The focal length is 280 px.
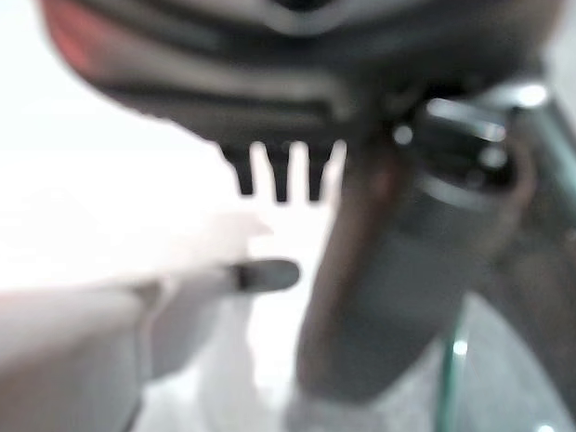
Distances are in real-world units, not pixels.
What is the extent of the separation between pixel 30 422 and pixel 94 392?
0.03 m

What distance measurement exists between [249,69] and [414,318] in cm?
7.1

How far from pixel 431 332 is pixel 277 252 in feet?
1.42

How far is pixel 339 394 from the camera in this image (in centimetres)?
11.8

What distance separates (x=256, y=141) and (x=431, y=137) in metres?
0.04

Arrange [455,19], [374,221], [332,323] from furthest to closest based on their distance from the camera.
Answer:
[332,323], [374,221], [455,19]

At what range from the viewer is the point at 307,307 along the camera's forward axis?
0.11 metres

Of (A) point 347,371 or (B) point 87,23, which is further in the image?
(A) point 347,371

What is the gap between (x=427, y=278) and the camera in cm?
6.2

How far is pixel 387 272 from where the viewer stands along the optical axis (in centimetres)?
6.7

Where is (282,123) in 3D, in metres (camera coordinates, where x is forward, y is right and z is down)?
(0.066, -0.001, -0.021)

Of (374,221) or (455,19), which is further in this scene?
(374,221)

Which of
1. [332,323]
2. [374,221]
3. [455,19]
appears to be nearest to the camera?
[455,19]

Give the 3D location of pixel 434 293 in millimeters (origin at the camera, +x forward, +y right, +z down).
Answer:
(64, 34, 18)

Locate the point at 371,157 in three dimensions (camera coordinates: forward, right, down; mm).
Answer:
(63, 19, -13)

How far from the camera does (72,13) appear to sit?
0.05 metres

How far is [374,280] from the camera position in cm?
7.0

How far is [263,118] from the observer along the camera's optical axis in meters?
0.07

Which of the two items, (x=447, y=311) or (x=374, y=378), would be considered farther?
(x=374, y=378)

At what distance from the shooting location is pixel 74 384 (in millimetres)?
68

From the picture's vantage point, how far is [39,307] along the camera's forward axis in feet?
0.30

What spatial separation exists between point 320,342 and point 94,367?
2.79 inches
